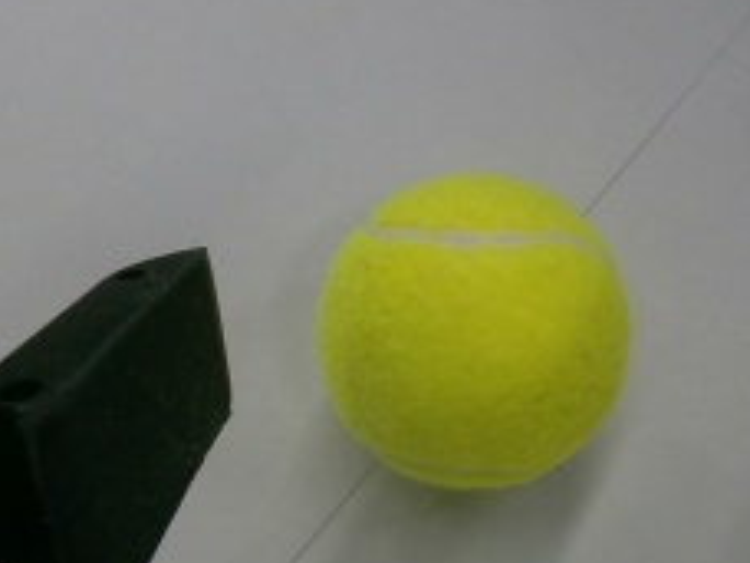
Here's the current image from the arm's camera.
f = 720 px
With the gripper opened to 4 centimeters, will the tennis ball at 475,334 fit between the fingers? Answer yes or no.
no
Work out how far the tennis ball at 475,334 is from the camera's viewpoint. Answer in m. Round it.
approximately 0.13 meters
